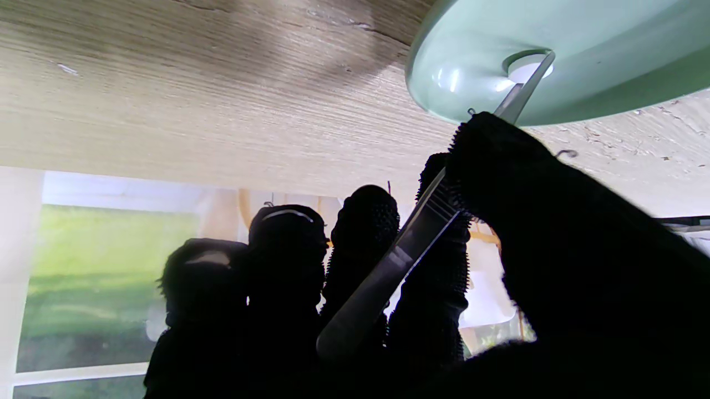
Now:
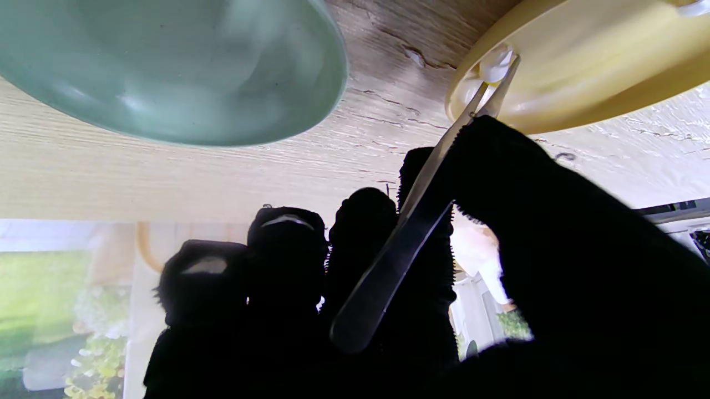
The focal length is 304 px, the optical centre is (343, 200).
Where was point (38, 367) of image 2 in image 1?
[157, 320]
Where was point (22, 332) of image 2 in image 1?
[144, 287]
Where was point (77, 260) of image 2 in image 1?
[187, 222]
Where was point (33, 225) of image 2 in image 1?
[148, 186]
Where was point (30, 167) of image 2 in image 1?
[217, 132]
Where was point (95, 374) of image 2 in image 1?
hidden
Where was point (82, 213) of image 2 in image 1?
[206, 178]
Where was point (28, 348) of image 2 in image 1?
[150, 302]
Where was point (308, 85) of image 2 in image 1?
[655, 67]
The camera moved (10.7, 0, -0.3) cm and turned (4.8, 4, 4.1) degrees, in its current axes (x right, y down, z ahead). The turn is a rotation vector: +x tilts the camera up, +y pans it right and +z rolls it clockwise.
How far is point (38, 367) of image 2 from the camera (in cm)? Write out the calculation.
Same point in image 1: (157, 320)
Lens distortion: too large to triangulate
Depth by eye ~ 32.3 cm
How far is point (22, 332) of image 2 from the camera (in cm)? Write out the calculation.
Same point in image 1: (144, 287)
Lens distortion: too large to triangulate
Depth by eye ~ 32.7 cm
